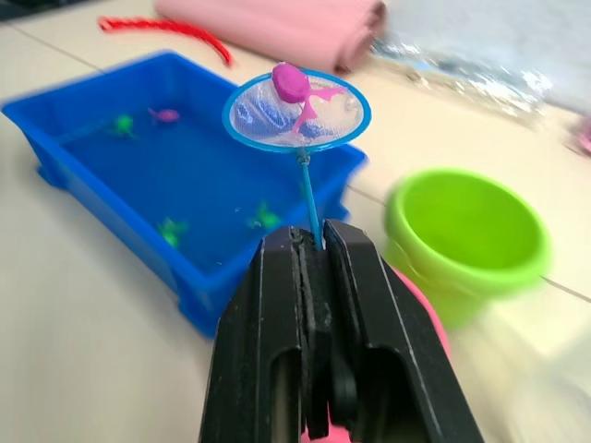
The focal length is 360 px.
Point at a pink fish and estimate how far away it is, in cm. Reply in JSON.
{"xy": [167, 115], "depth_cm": 44.4}
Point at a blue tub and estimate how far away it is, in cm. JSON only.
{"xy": [70, 131], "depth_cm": 38.1}
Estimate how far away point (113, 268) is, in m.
0.316
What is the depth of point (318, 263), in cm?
7.5
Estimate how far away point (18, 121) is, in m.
0.322
